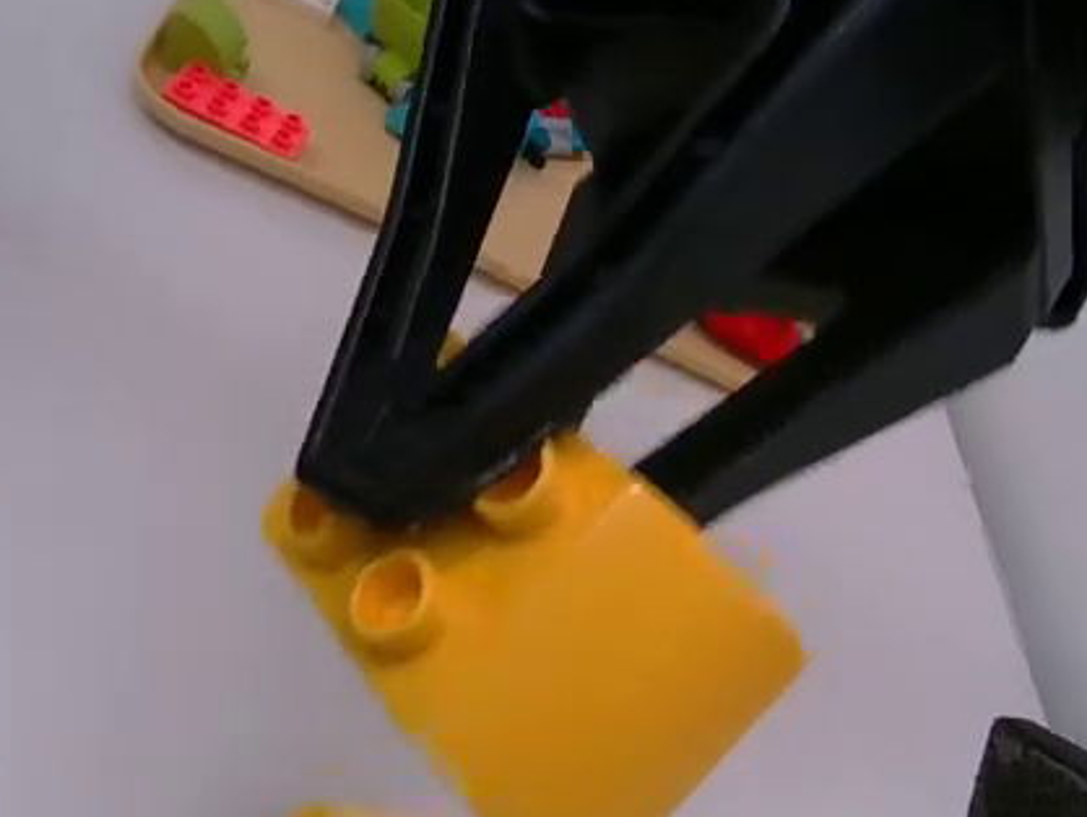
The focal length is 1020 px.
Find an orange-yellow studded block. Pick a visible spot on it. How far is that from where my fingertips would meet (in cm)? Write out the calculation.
Where the fingertips would meet: pixel (478, 786), depth ~ 9.5 cm
Orange-yellow studded block: pixel (557, 636), depth ~ 9.1 cm
Ahead = object depth - fingertip depth = 9.1 - 9.5 = -0.4 cm
Right of the fingertips ~ 0.7 cm
Down from the fingertips ~ -1.5 cm
Straight-line distance = sqrt(ahead**2 + right**2 + down**2) = sqrt((-0.4)**2 + 0.7**2 + (-1.5)**2) = 1.7 cm
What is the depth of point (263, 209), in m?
0.452
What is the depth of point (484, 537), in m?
0.097
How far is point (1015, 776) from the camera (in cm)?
8.7
